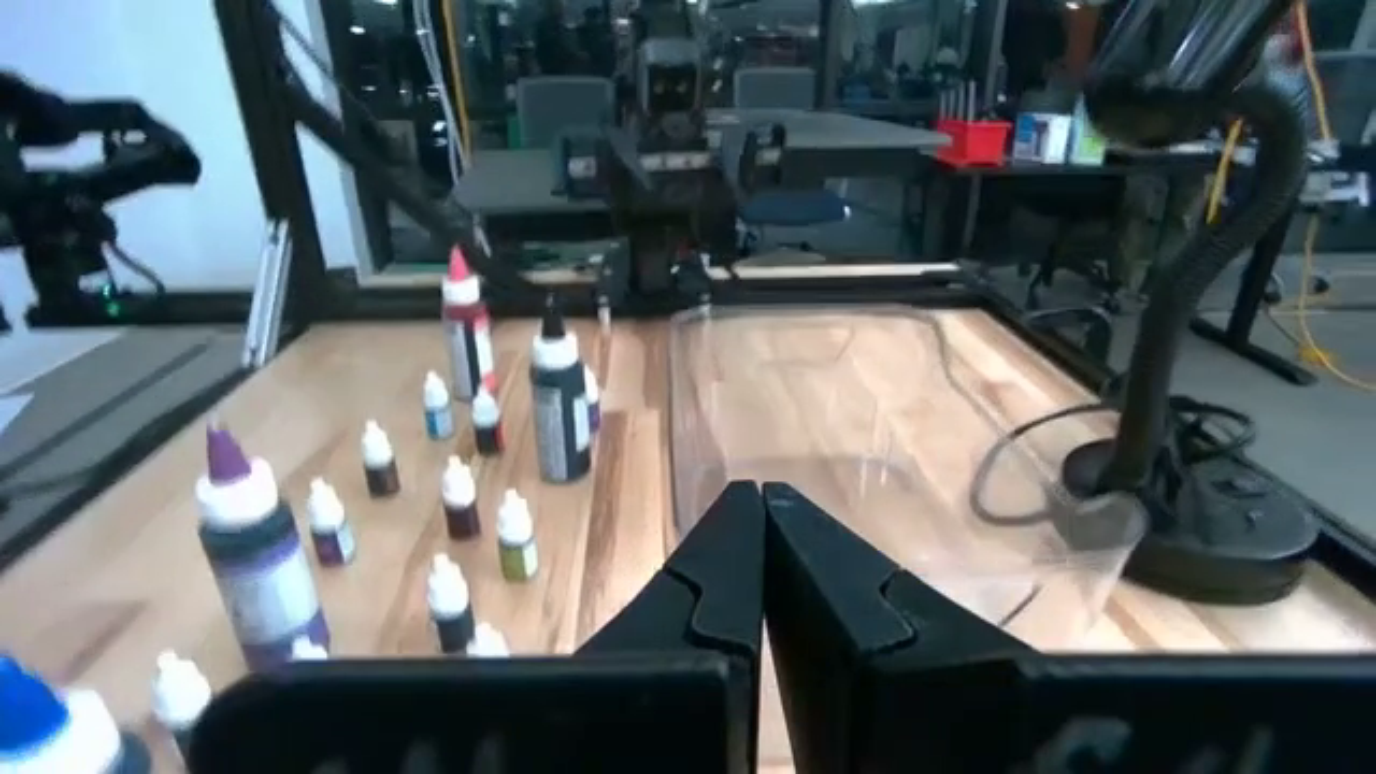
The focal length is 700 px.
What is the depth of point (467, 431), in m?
0.514
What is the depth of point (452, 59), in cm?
296.2
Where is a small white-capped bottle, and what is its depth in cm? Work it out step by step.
Position in the image: (519, 555)
Edge pixels: (512, 490), (520, 578)
Size in pixels = sqrt((520 - 512)^2 + (578 - 490)^2) = 88 px
Physical size: about 4.9 cm
Distance from the camera = focal length * physical size / size in pixels = 700 * 4.9 / 88 = 39.0 cm
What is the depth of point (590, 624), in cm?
34.7
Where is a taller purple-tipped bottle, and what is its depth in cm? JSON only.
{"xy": [250, 540], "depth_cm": 28.7}
